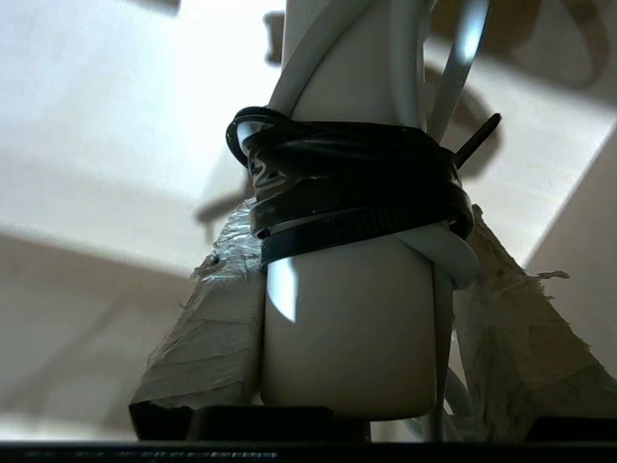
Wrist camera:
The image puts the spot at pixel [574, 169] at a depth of 254 millimeters.
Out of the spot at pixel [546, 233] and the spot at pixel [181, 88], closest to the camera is the spot at pixel [181, 88].
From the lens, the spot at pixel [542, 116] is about 238 millimeters away.
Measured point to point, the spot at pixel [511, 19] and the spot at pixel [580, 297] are 164 millimeters apart.
